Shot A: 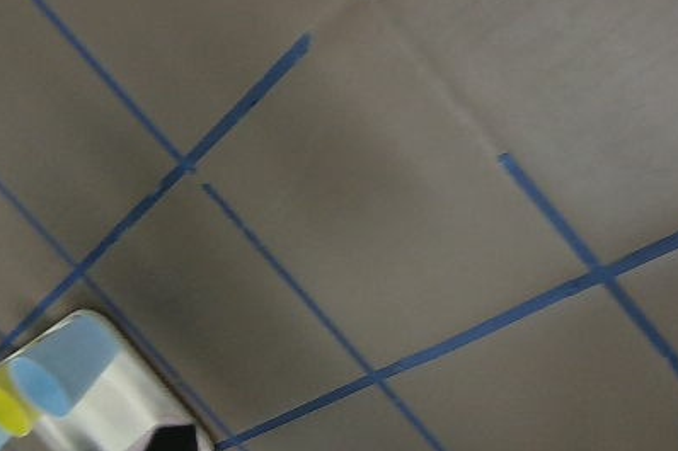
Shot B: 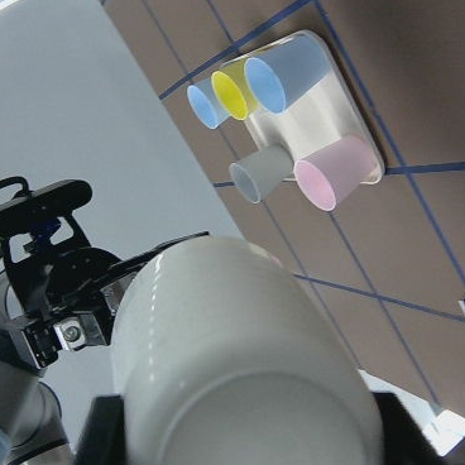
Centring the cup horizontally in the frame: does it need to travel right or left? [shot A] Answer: Right.
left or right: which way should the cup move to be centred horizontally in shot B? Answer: Left.
